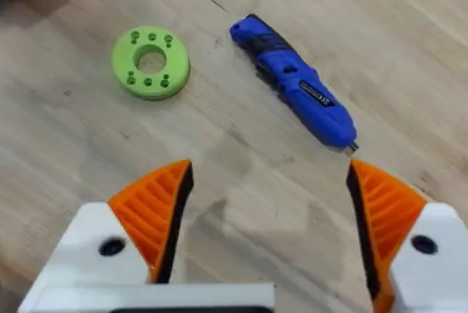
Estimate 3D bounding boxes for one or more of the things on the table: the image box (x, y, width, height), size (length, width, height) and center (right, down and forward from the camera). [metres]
1. green plastic ring: [112, 26, 78, 75]; [0.087, 0.086, 0.020]; [-0.098, -0.110, 0.412] m
2. blue electric screwdriver: [230, 14, 128, 138]; [0.205, 0.048, 0.043]; [0.075, -0.086, 0.409] m

